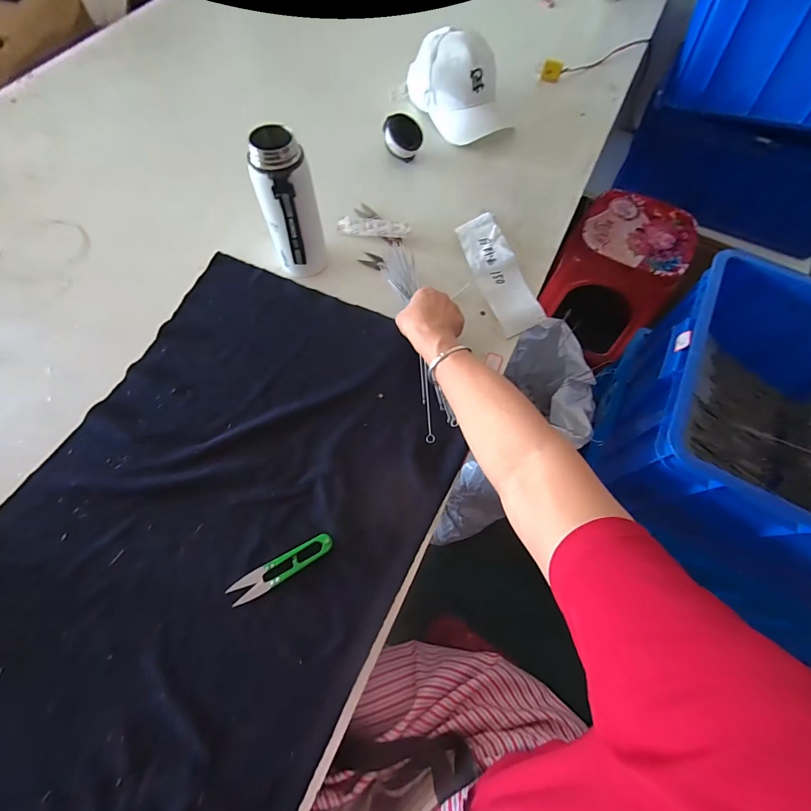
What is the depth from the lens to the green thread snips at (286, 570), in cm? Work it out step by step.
Opposite edges: (226, 594), (330, 536)
Physical span across the line of sight ≈ 13.8 cm
Span in pixels = √((330 - 226)² + (594 - 536)²) = 119 px
Focal length ≈ 380 px
Distance = focal length × physical span / span in pixels = 380 × 13.8 / 119 = 44.1 cm
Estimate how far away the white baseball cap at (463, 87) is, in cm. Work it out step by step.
Opposite edges: (440, 27), (467, 145)
Physical span across the line of sight ≈ 26.0 cm
Span in pixels = √((467 - 440)² + (145 - 27)²) = 121 px
Distance = focal length × physical span / span in pixels = 380 × 26.0 / 121 = 81.7 cm
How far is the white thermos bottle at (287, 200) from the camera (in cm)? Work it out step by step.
Opposite edges: (265, 124), (309, 277)
Physical span across the line of sight ≈ 22.9 cm
Span in pixels = √((309 - 265)² + (277 - 124)²) = 159 px
Distance = focal length × physical span / span in pixels = 380 × 22.9 / 159 = 54.7 cm
